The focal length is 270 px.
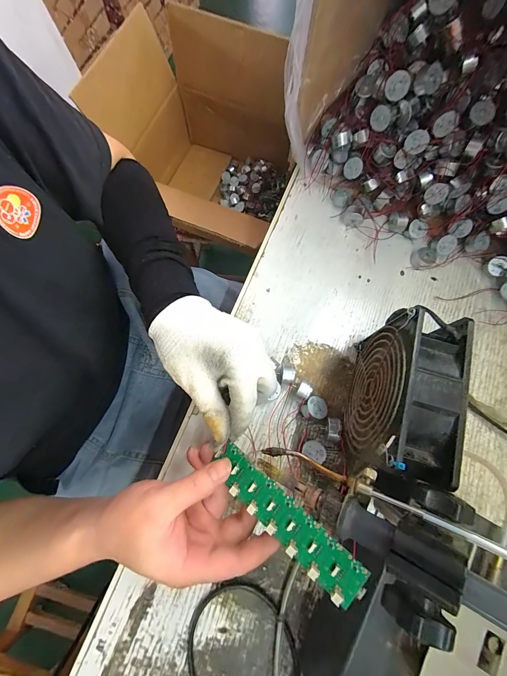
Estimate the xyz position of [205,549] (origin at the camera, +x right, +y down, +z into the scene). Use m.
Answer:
(-0.036, 0.161, 0.207)

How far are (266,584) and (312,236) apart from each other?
37.8cm

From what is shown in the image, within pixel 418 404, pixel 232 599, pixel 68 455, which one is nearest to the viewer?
pixel 418 404

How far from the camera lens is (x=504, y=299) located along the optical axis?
31.6 centimetres

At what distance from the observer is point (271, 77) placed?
0.531m

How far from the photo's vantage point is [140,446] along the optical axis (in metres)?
0.386

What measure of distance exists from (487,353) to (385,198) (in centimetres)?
21.7

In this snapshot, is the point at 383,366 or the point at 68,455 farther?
the point at 68,455

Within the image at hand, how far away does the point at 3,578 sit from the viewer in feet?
0.792

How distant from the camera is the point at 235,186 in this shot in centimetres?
68.3

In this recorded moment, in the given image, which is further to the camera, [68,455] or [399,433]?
[68,455]

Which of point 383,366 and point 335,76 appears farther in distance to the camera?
point 335,76

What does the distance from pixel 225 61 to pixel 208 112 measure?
0.121 meters

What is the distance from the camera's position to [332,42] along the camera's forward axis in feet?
0.848

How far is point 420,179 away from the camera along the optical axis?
1.038ft

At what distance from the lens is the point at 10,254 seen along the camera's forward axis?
224 mm

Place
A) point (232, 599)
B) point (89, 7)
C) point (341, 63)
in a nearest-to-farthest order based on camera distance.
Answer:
point (232, 599), point (341, 63), point (89, 7)

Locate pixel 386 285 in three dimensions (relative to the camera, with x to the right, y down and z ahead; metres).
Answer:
(0.161, -0.063, 0.330)

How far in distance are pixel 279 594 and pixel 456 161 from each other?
47.6cm

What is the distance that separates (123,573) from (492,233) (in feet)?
1.715

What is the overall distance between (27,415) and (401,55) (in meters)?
0.553

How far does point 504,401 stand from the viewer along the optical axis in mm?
300

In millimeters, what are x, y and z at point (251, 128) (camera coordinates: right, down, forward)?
(-4, -496, 648)
